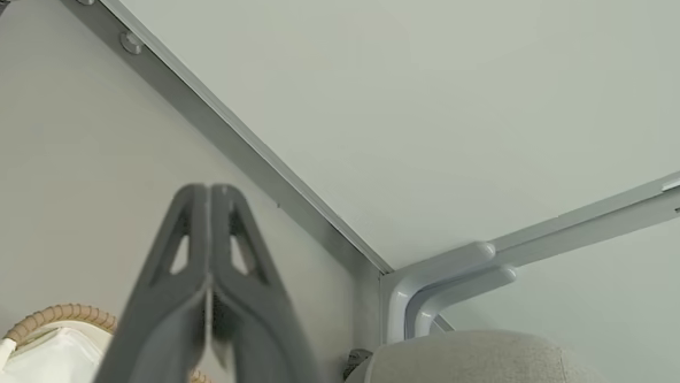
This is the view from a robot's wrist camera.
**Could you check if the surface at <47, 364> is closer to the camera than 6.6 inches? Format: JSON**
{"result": false}

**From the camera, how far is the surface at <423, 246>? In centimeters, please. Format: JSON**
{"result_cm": 93.2}

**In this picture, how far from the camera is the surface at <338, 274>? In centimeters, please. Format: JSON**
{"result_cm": 97.8}

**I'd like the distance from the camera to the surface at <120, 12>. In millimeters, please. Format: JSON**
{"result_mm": 662}

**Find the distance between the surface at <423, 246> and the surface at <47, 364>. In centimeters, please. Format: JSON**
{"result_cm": 64.5}

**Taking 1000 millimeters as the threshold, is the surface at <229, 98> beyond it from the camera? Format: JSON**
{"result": false}

